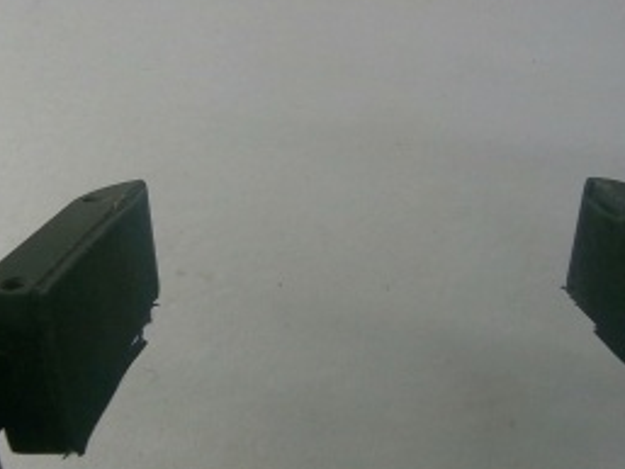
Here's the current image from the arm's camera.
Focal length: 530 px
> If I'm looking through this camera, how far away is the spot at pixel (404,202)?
16.0 cm.
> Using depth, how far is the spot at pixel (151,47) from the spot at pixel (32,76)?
4.5 cm.
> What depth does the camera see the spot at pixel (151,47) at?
20.1 cm.
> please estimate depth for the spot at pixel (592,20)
19.5 cm.
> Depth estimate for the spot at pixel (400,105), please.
17.9 cm.
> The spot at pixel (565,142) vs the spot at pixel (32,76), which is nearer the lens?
The spot at pixel (565,142).
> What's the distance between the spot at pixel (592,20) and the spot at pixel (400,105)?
8.6 cm.
